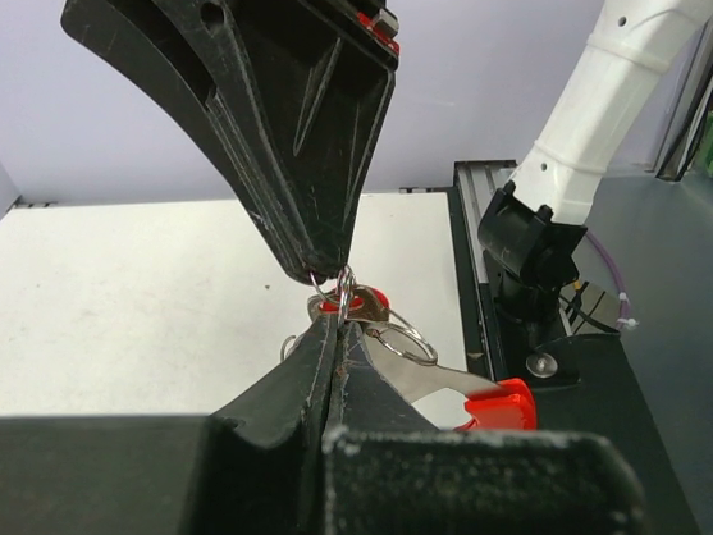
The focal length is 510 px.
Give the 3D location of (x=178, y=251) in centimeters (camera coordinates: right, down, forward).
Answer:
(-24.5, -2.2, 69.2)

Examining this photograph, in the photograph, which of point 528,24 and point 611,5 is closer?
point 611,5

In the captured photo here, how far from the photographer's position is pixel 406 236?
679 mm

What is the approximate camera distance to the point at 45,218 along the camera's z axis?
2.566 feet

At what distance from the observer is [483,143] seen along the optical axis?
761 millimetres

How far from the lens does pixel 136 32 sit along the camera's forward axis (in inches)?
6.10

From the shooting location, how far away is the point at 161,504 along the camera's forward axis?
0.100 feet

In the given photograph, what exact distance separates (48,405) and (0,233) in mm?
379

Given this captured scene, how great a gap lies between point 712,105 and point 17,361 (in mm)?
972

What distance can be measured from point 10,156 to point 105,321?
16.02 inches

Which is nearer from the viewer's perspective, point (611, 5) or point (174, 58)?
point (174, 58)

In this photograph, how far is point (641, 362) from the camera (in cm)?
50.2

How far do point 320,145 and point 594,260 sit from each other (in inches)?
21.64

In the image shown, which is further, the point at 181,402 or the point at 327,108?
the point at 181,402

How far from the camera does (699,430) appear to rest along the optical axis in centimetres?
44.4

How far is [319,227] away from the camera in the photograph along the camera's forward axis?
0.149 metres

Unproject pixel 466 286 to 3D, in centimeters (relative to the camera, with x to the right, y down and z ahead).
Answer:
(13.2, 2.2, 60.5)

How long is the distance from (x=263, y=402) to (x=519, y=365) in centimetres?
46.4

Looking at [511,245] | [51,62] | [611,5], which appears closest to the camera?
[611,5]

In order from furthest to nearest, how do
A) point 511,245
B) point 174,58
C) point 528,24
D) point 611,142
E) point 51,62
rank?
point 51,62
point 528,24
point 511,245
point 611,142
point 174,58

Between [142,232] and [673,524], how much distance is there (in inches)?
27.73

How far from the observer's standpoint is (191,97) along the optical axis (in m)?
0.160

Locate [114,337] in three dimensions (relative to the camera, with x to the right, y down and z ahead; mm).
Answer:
(-283, 81, 583)
